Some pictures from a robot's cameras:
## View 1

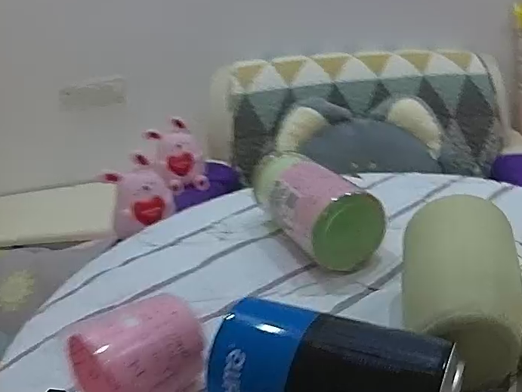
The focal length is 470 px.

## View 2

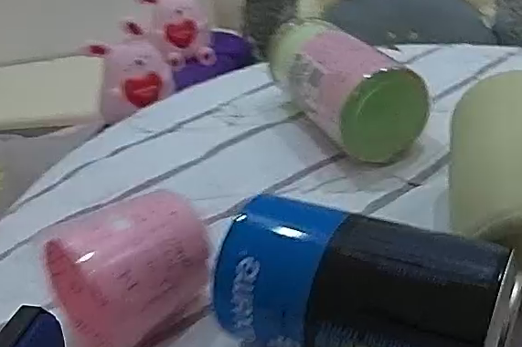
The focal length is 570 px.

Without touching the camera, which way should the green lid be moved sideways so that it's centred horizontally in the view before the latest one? left
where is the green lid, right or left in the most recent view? right
